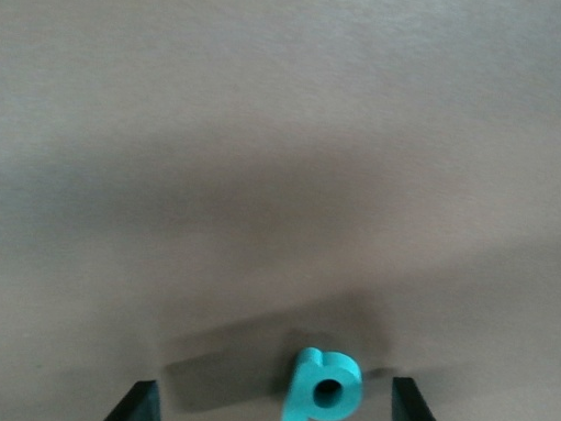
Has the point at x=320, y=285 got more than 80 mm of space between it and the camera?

Yes

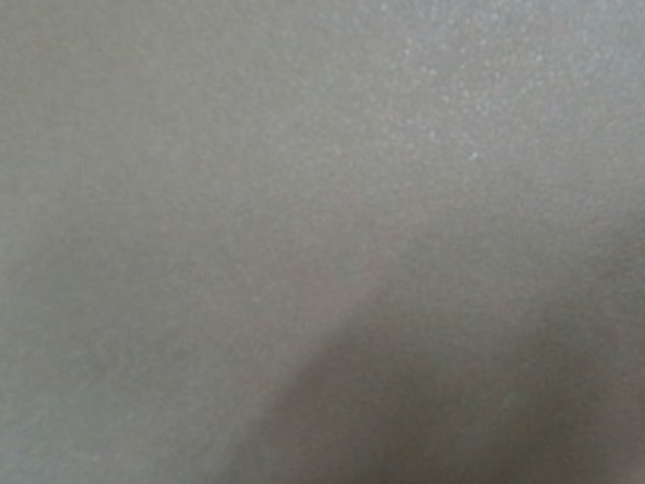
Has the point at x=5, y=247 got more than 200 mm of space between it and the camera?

No

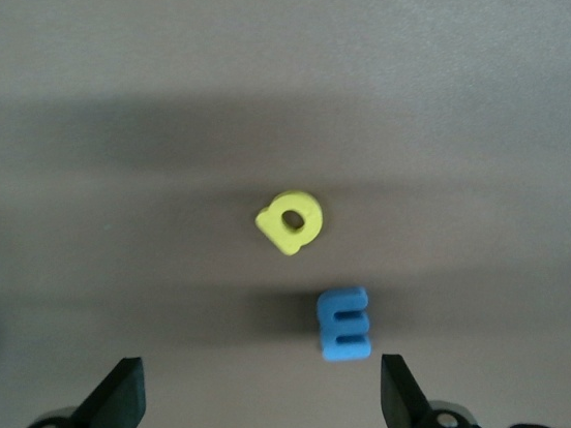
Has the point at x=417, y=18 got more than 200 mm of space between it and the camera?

No

